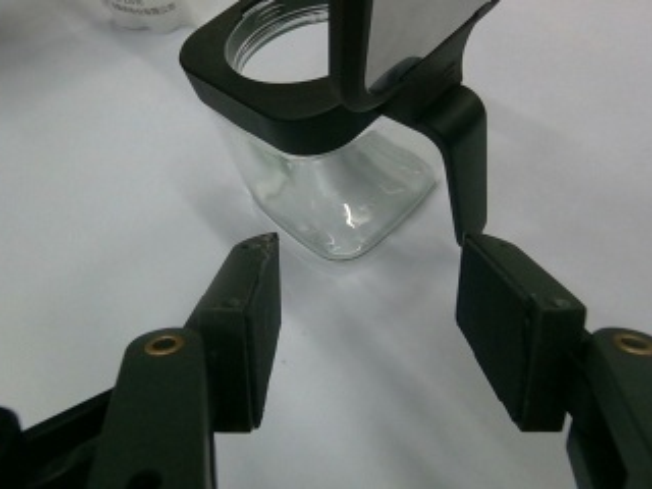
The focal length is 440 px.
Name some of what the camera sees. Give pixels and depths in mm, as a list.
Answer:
- jar (333,194): 208 mm

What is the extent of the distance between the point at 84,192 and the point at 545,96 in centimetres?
24.6

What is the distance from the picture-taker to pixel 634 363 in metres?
0.06

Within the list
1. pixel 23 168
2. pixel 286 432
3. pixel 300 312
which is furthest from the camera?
pixel 23 168

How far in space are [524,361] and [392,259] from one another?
0.358 ft

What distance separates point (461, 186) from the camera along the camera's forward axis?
0.13 meters

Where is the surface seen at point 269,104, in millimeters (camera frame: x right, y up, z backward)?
(-16, 39, -124)

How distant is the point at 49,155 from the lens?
10.50 inches

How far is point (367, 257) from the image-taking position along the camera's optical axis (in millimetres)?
186

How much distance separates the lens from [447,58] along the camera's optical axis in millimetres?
112

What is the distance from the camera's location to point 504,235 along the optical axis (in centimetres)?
17.9

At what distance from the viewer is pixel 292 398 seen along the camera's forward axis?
0.16m

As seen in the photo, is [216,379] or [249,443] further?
[249,443]

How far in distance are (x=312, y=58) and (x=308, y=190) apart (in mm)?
107

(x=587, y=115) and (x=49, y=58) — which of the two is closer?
(x=587, y=115)

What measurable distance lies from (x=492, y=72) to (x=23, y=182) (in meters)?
0.27

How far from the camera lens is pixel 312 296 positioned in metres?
0.18

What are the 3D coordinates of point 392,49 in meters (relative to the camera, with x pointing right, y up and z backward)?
(0.013, 0.039, -0.087)
